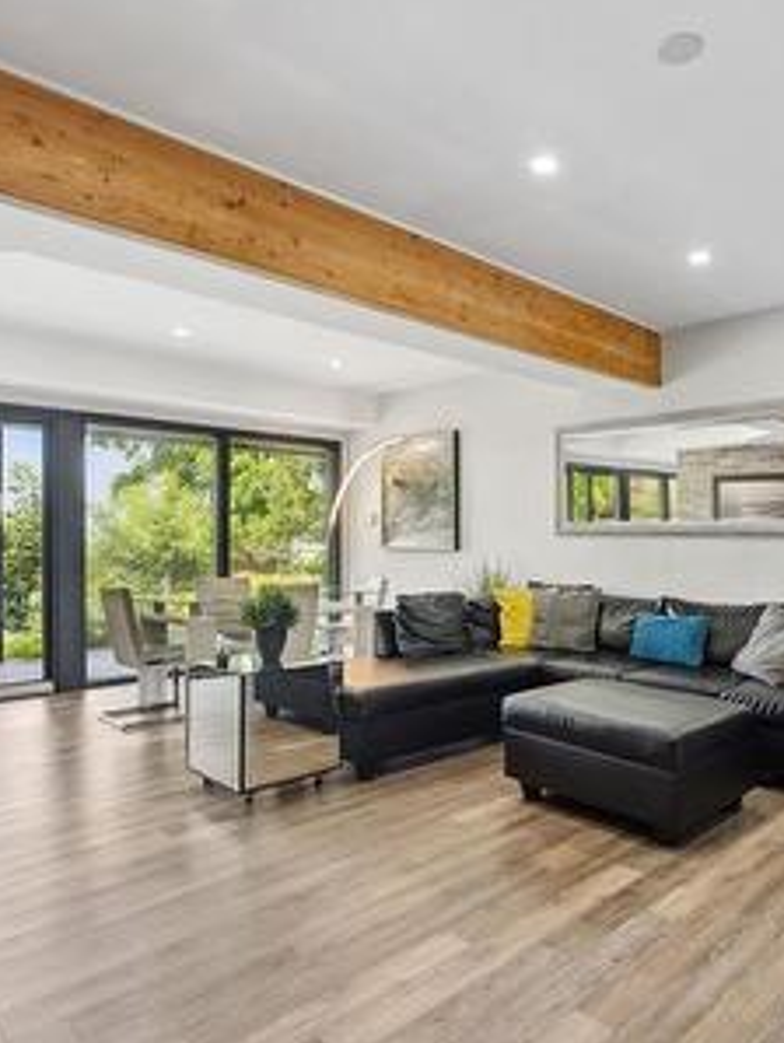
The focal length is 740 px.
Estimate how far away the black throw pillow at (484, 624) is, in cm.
537.1
